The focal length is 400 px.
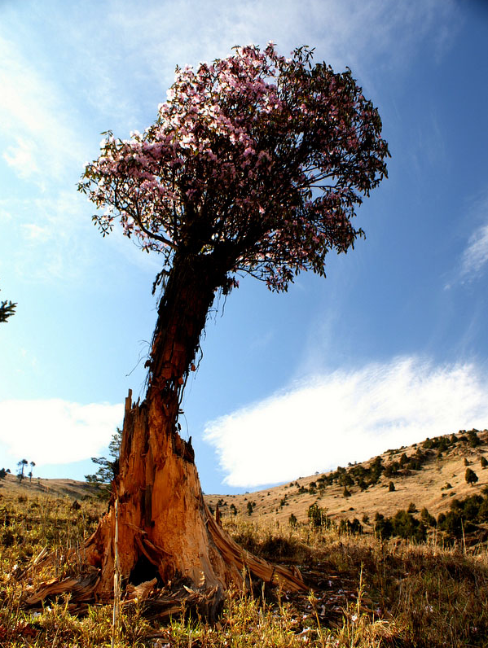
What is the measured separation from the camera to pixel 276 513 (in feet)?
144

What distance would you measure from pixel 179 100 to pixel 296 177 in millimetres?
3160

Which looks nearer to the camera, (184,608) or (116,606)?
(116,606)

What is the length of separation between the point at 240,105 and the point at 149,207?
3.01m

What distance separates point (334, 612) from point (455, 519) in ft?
74.5

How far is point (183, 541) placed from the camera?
18.7ft

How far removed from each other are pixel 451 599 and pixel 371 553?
364 cm

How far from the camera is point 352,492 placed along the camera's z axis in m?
44.6

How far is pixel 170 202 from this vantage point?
8.99 metres

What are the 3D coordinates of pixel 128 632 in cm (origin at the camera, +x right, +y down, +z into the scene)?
(-100, 268, 350)

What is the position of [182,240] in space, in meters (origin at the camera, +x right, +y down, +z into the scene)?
(-1.28, -1.73, 8.33)

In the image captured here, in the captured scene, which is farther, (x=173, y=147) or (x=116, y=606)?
(x=173, y=147)

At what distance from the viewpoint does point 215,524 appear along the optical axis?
665 cm

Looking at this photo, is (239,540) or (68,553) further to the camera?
(239,540)

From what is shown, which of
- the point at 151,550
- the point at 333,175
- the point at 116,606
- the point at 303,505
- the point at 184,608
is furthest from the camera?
the point at 303,505

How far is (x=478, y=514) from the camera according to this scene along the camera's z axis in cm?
2390

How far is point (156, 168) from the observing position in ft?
28.4

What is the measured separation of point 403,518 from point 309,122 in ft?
84.7

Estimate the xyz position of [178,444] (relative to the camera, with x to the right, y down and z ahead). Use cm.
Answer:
(-106, 193, 650)

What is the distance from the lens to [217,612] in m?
4.74

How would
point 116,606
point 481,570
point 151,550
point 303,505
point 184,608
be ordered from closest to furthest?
point 116,606 < point 184,608 < point 151,550 < point 481,570 < point 303,505

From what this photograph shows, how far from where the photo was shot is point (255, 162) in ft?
27.6

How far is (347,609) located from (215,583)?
74.5 inches
